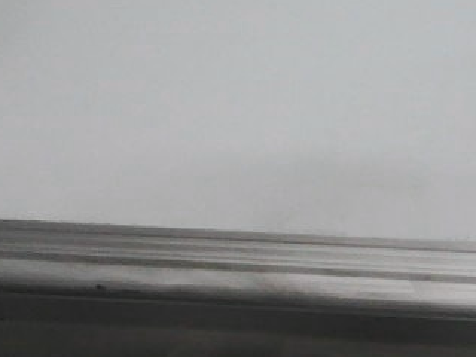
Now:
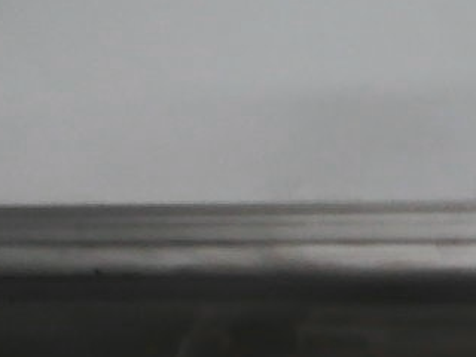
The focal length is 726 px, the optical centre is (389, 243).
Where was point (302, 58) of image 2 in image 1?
[303, 108]
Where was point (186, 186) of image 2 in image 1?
[188, 214]
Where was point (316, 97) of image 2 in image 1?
[312, 143]
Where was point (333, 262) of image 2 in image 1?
[318, 289]
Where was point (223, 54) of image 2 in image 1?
[232, 100]
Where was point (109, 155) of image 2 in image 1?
[120, 181]
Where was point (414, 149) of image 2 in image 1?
[396, 194]
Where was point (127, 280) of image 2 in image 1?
[125, 295]
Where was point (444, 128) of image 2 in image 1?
[424, 178]
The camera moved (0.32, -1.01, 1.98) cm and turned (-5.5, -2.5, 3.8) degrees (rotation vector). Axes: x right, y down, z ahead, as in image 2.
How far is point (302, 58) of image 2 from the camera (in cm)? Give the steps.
Same point in image 1: (303, 108)
Lens distortion: small
Corrected for the turn = (303, 108) rotated by (5.5, 2.5, -3.8) degrees = (322, 40)
Parallax in x = 322 - 302 = 20 px
Pixels from centre = 322 - 389 = -67 px
Depth = (focal length * move right - pixels from centre * move ahead) / parallax = (726 * 0.32 - (-67) * 1.98) / 20 = (232.32 - (-132.66)) / 20 = 364.98 / 20 = 18.2 cm
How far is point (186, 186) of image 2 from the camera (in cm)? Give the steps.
Same point in image 1: (188, 214)
Lens distortion: small
Corrected for the turn = (188, 214) rotated by (5.5, 2.5, -3.8) degrees = (217, 157)
Parallax in x = 217 - 186 = 31 px
Pixels from centre = 217 - 389 = -172 px
Depth = (focal length * move right - pixels from centre * move ahead) / parallax = (726 * 0.32 - (-172) * 1.98) / 31 = (232.32 - (-340.56)) / 31 = 572.88 / 31 = 18.5 cm
